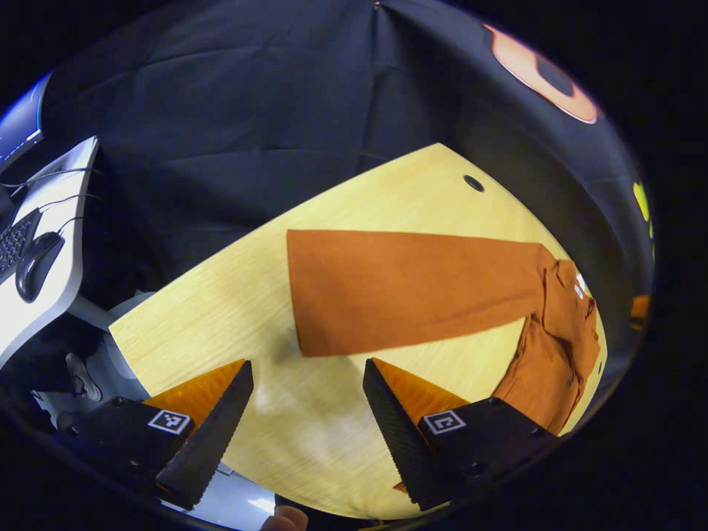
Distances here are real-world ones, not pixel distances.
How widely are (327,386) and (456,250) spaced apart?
22.1cm

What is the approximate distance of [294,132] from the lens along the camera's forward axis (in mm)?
488

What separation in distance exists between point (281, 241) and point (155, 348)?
155 mm

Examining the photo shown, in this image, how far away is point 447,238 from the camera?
276 mm

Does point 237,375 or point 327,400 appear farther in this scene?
point 327,400

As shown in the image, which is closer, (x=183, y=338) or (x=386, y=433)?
(x=386, y=433)

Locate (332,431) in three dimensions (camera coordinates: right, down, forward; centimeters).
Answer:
(-0.8, 13.9, 13.4)

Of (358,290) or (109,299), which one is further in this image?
(109,299)

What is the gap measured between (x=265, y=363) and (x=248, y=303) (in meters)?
0.055

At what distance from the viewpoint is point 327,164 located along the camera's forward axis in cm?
61.8

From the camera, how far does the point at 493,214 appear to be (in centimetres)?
36.8

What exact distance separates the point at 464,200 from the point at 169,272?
1.115 meters

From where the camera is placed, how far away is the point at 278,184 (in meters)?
0.634

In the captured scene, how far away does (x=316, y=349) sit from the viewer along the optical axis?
0.165m

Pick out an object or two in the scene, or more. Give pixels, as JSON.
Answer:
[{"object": "mouse", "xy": [38, 265]}, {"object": "keyboard", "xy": [1, 254]}, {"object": "white desk", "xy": [71, 243]}]

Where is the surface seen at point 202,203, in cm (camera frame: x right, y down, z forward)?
(-45.4, -22.2, 59.2)

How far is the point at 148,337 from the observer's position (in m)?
0.122

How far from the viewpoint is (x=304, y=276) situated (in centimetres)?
19.4
